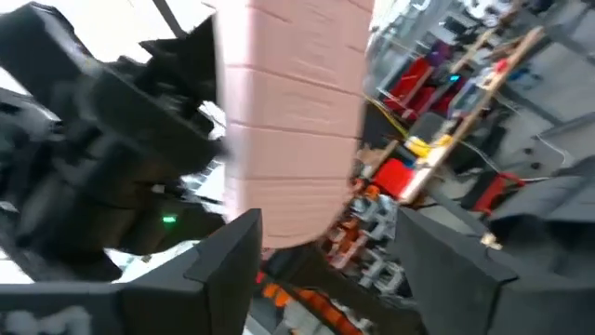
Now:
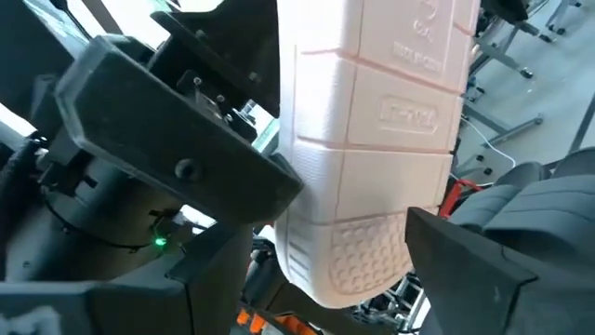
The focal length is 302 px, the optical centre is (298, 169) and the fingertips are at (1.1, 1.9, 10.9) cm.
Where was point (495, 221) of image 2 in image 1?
[558, 213]
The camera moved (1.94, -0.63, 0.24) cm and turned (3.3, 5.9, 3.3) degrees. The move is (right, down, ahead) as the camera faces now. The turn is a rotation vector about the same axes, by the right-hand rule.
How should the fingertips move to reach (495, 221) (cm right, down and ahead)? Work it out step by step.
In image 1: (558, 213)
Lens distortion: small, but the point shifts too little to triangulate reliably
Estimated depth ≈ 27.2 cm
Right of the camera ≈ 17.9 cm
Down from the camera ≈ 4.7 cm
Offset = (right, down, depth) − fingertips = (17.9, 4.7, 27.2) − (1.1, 1.9, 10.9) = (16.8, 2.8, 16.3) cm
Between the fingers? no
